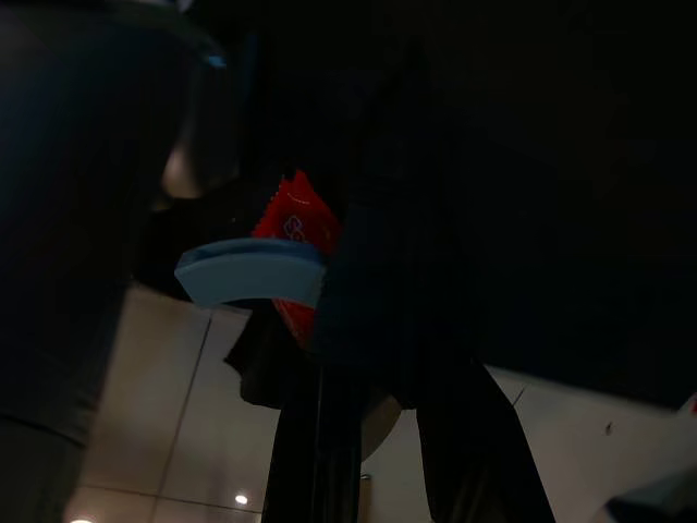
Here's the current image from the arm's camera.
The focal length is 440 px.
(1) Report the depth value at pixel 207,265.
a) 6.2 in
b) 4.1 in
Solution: b) 4.1 in
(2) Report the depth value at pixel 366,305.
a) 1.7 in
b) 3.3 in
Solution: b) 3.3 in
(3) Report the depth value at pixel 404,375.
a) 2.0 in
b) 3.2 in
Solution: b) 3.2 in
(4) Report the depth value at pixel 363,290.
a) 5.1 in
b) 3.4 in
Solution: b) 3.4 in
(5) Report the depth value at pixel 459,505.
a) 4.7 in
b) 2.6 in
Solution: b) 2.6 in
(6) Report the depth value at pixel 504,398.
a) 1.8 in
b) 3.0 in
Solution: b) 3.0 in
